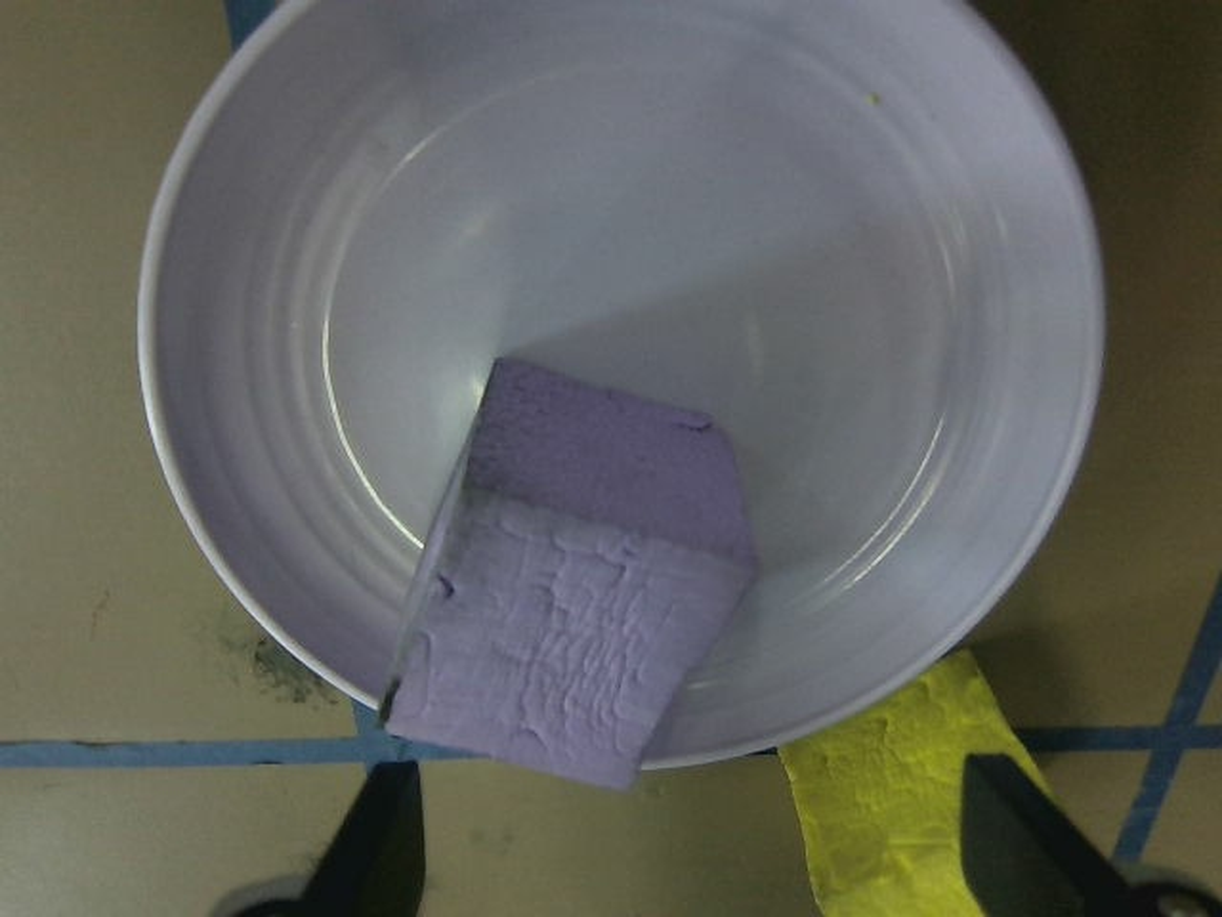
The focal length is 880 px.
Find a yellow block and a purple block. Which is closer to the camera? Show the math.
Yellow block: pixel (875, 782), depth ~ 23.0 cm
Purple block: pixel (596, 564), depth ~ 15.9 cm
Compare the depths: 15.9 < 23.0
Closer: purple block
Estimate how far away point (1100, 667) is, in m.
0.25
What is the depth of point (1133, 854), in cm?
29.0
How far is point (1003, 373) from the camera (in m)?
0.20
